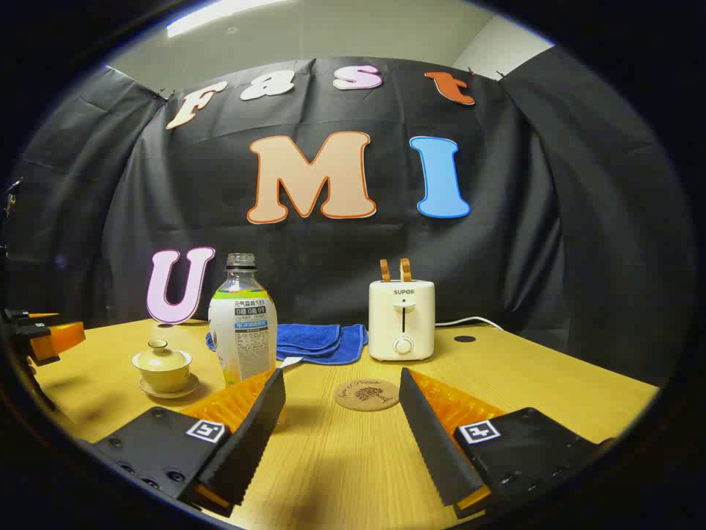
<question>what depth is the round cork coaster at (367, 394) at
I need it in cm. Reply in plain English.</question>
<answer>29.9 centimeters or so.</answer>
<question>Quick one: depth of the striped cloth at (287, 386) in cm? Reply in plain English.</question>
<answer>I can't answer that: there isn't a striped cloth in the photo.</answer>
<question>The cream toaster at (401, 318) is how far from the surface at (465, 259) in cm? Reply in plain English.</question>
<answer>That's roughly 37.2 centimeters.</answer>
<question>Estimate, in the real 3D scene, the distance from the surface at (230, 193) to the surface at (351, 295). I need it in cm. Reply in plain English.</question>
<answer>Straight line: 56.1 centimeters.</answer>
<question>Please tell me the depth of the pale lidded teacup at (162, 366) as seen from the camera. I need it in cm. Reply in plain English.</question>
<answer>Approximately 21.1 centimeters.</answer>
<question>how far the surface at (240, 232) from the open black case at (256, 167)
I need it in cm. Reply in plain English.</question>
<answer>I don't see any open black case in this image.</answer>
